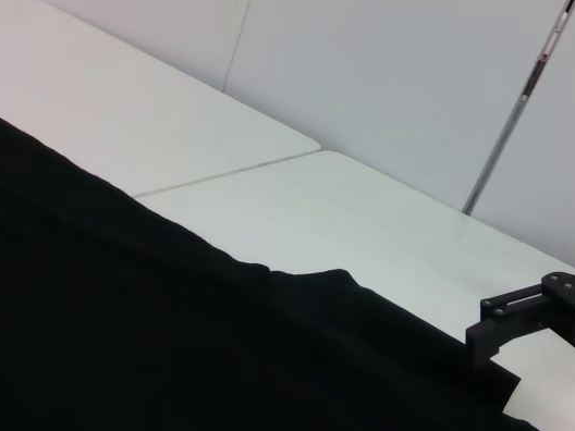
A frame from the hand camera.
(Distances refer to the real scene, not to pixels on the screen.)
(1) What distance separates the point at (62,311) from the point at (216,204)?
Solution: The estimated distance from the point at (216,204) to the point at (62,311) is 9.3 in.
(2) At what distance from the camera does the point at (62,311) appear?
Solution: The scene depth at the point at (62,311) is 15.0 in.
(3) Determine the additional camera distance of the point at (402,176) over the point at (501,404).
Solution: The point at (402,176) is farther from the camera than the point at (501,404) by 16.3 in.
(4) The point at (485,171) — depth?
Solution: The point at (485,171) has a depth from the camera of 31.9 in.
